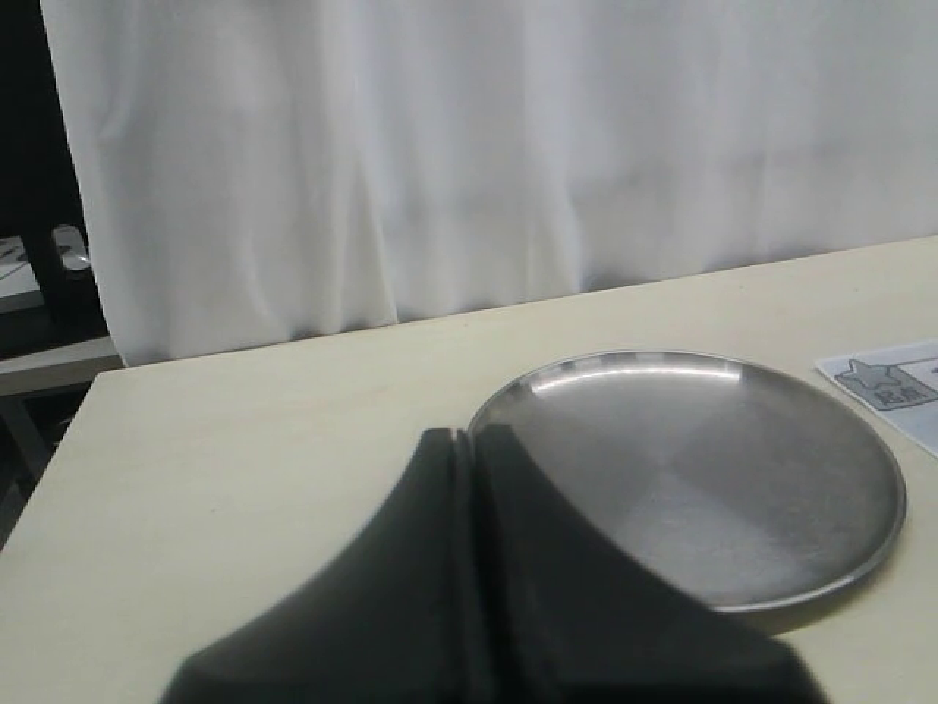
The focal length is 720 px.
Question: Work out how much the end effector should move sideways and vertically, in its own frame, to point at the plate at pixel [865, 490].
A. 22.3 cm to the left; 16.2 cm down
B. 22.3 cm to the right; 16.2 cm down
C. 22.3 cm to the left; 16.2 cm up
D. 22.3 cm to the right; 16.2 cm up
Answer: B. 22.3 cm to the right; 16.2 cm down

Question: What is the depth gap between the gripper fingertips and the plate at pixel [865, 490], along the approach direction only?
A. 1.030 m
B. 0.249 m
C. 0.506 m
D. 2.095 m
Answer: B. 0.249 m

